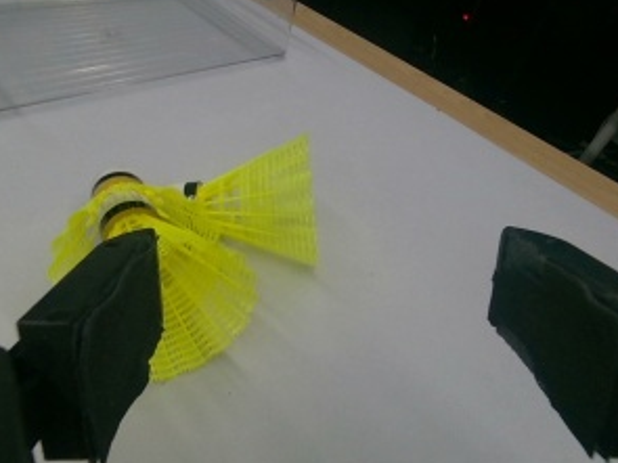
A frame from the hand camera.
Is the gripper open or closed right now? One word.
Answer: Open
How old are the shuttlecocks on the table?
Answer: I can't tell their age from the photo.
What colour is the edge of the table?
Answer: The table edge is a light wood brown.
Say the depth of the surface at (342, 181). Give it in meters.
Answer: 0.288
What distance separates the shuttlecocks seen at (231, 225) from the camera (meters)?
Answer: 0.211
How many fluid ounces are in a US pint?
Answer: 16 US fluid ounces
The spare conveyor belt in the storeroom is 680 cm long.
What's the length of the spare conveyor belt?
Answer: The spare conveyor belt is 680 cm long.
